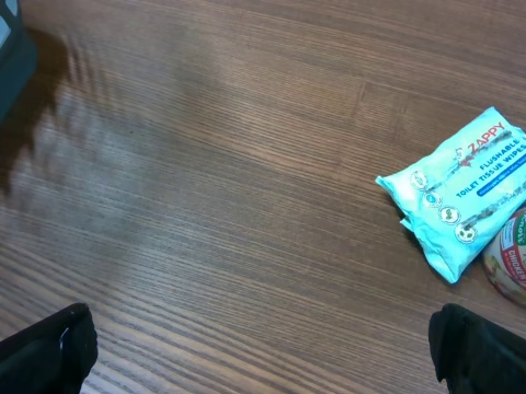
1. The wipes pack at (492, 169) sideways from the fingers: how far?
right by 15 cm
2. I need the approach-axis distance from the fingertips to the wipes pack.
about 16 cm
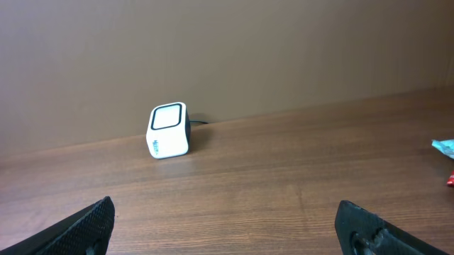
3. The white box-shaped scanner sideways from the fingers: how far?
left by 13 cm
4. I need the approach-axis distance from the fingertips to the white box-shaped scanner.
about 40 cm
